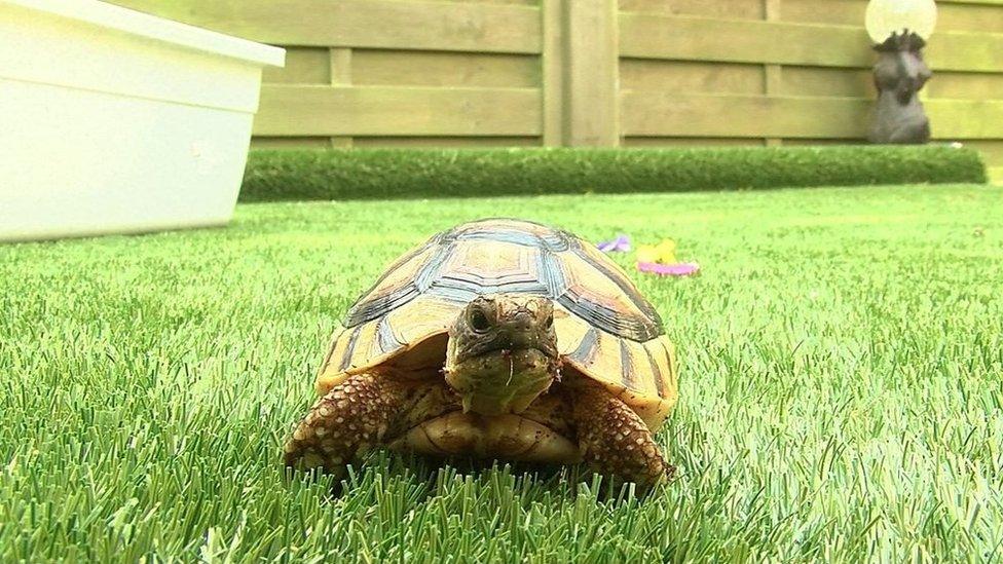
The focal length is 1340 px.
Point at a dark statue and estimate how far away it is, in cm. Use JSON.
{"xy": [900, 90], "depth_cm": 360.4}
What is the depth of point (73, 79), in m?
1.95
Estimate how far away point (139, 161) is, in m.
2.08
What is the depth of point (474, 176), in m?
3.05
